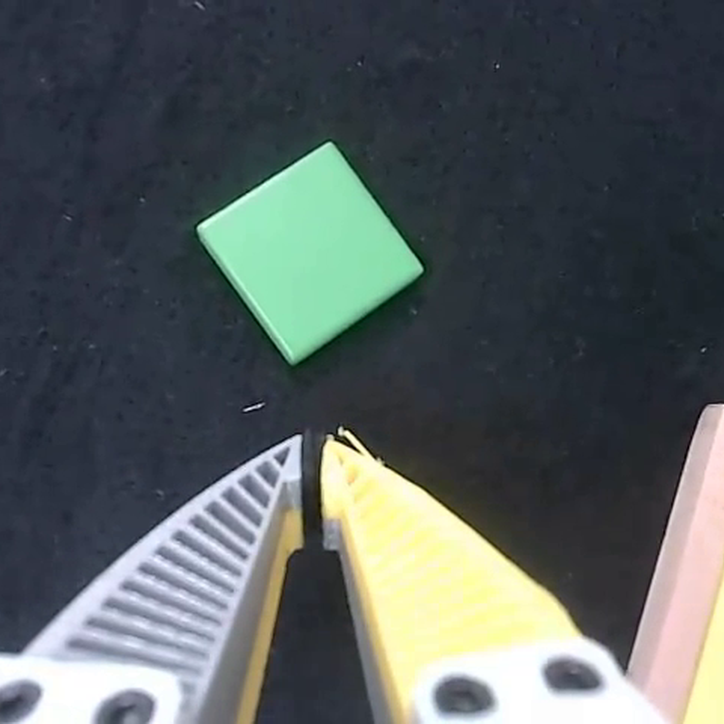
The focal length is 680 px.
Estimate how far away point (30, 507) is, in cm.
14.0
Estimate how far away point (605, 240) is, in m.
0.159
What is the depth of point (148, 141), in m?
0.150
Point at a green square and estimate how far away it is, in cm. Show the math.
Position in the image: (309, 251)
Edges: (261, 182), (359, 320)
Size in the image = √((359 - 261)² + (320 - 182)²) = 169 px
True size ≈ 3.6 cm
Depth = focal length · true size / size in the image = 680 · 3.6 / 169 = 14.5 cm
